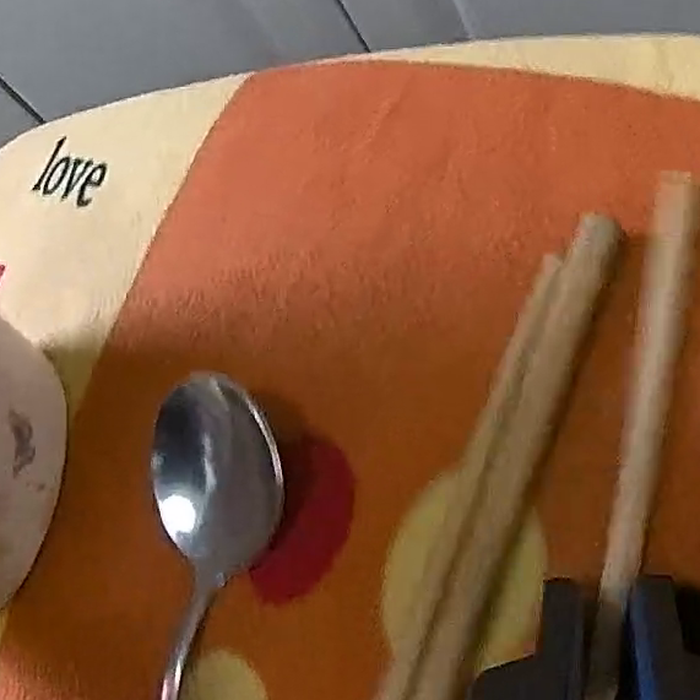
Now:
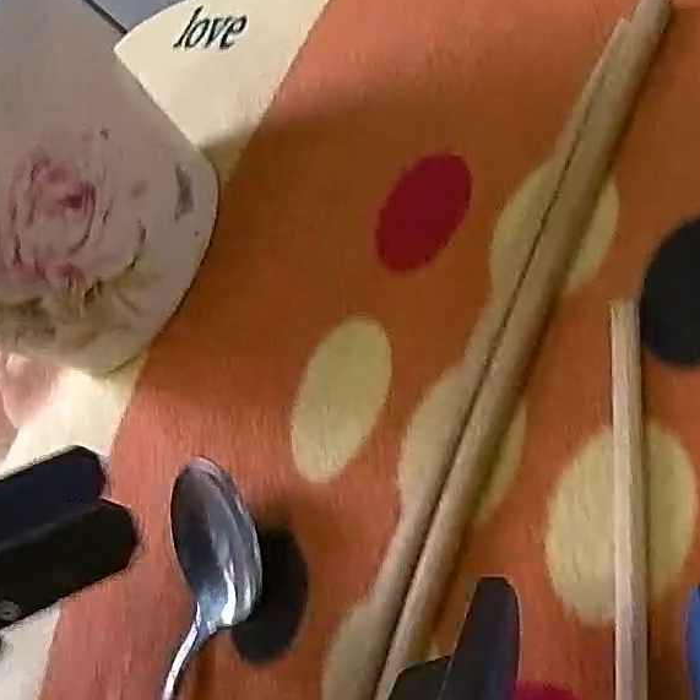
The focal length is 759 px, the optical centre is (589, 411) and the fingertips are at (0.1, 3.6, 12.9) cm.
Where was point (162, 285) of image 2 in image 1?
[9, 555]
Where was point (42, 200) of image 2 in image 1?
out of view
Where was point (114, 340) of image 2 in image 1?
out of view
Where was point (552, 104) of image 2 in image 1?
[465, 377]
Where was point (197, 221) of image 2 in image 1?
[42, 471]
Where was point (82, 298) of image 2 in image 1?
out of view
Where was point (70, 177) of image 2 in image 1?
out of view
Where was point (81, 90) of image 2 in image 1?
out of view
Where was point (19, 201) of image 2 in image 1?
out of view
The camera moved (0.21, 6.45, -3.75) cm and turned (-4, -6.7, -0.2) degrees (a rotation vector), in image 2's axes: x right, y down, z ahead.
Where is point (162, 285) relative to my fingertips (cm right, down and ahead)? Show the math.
Match in image 1: (9, 555)
Lens distortion: too large to triangulate
Depth by eye ≈ 20.9 cm
Right of the camera ≈ -13.4 cm
Down from the camera ≈ -4.0 cm
From the fingertips = (right, down, depth) - fingertips = (-13.4, -4.0, 20.9) - (0.1, 3.6, 12.9) = (-13.5, -7.6, 8.0) cm
Between the fingers? no
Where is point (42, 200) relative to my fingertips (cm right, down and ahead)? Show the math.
Match in image 1: out of view, so can't triangulate
Depth by eye ≈ 15.7 cm
Right of the camera ≈ -14.5 cm
Down from the camera ≈ -5.6 cm
From the fingertips = (right, down, depth) - fingertips = (-14.5, -5.6, 15.7) - (0.1, 3.6, 12.9) = (-14.6, -9.2, 2.8) cm
Between the fingers? no
